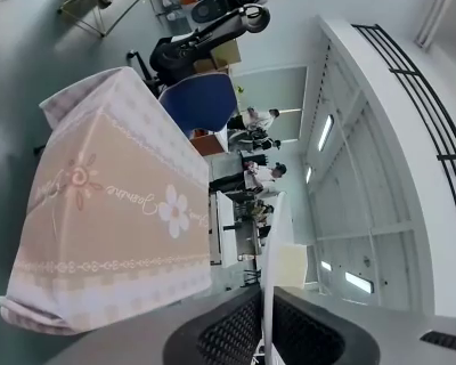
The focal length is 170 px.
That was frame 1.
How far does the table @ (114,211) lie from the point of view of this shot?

34.6 centimeters

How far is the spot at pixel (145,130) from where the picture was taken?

48.9 centimeters

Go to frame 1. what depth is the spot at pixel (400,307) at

119.8 centimeters

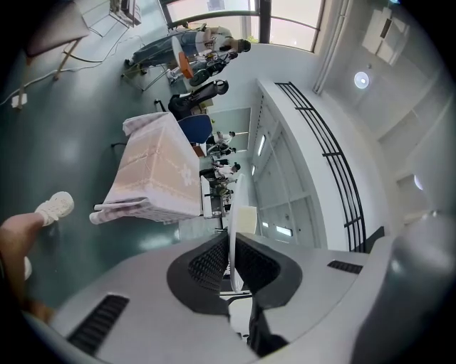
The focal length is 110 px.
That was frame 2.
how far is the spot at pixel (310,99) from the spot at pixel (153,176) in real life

441.3 centimeters

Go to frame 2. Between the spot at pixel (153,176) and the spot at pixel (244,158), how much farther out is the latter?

495.5 centimeters

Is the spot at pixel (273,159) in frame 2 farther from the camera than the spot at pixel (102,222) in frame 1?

Yes

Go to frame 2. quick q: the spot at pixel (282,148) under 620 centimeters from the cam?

Yes

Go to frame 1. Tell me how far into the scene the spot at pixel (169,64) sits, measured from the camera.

101.4 centimeters

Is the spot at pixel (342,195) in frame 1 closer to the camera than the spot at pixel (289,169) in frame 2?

No

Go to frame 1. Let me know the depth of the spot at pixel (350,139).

259.3 centimeters

